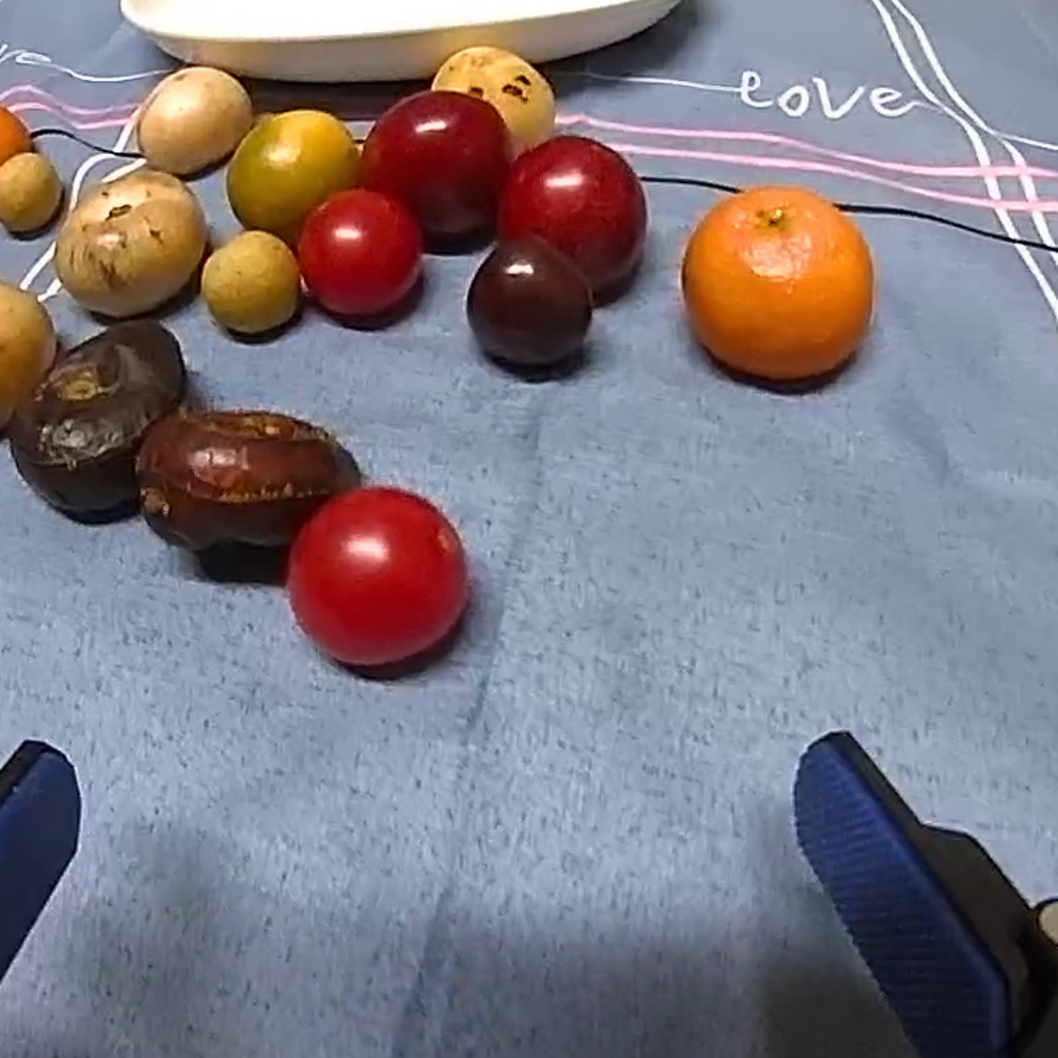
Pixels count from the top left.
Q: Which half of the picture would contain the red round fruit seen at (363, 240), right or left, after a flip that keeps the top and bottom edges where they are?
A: right
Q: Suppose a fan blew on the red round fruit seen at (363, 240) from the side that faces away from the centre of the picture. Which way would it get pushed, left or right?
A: right
